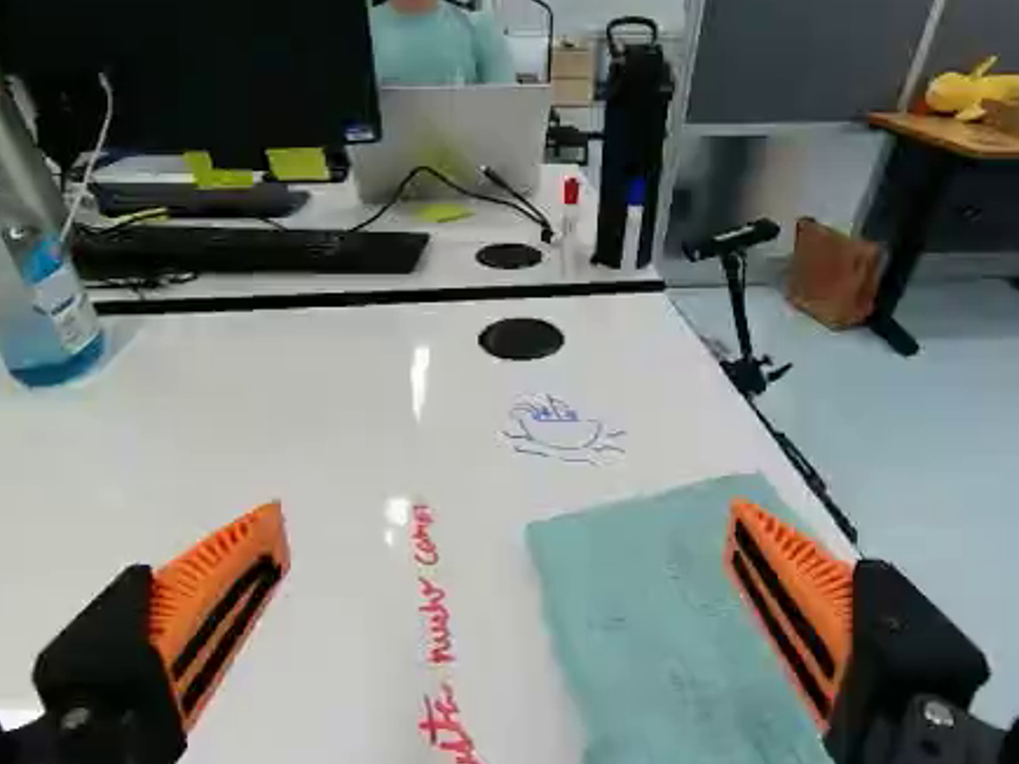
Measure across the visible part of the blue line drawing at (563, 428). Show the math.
Physical span ≈ 9.2 cm
Endpoints: (511, 420), (620, 438)
Apparent span = sqrt((620 - 511)^2 + (438 - 420)^2) = 110 px
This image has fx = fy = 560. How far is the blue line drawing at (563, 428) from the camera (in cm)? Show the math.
Distance = focal length * physical span / apparent span = 560 * 9.2 / 110 = 46.8 cm
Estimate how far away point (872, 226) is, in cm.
219.2
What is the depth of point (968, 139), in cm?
156.9
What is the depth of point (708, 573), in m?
0.333
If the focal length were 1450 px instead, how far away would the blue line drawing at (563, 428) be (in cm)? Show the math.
Distance = focal length * physical span / apparent span = 1450 * 9.2 / 110 = 121.3 cm
